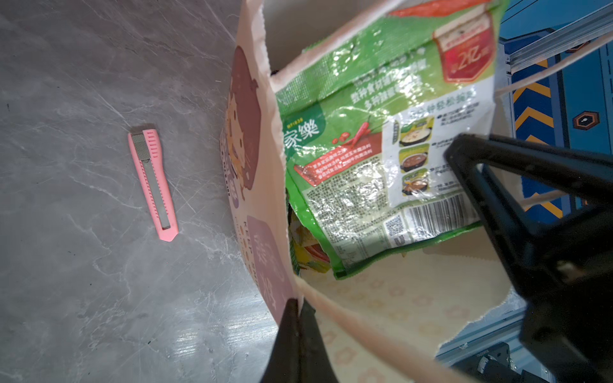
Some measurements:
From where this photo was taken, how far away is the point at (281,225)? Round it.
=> 9cm
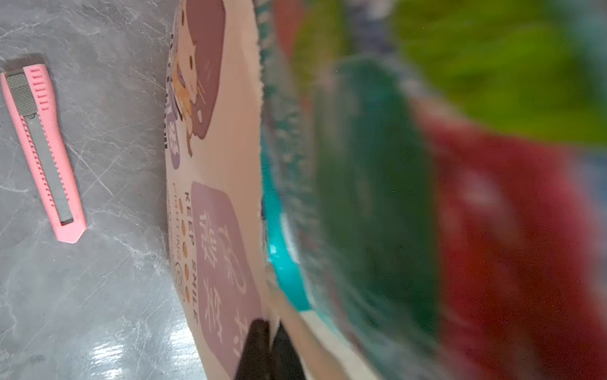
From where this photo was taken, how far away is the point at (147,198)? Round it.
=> 32cm
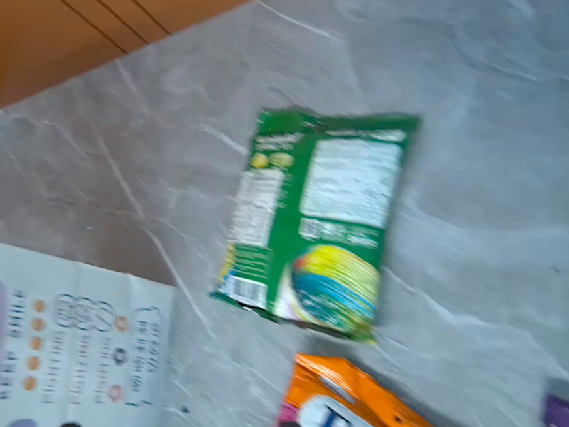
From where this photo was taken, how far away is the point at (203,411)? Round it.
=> 36cm
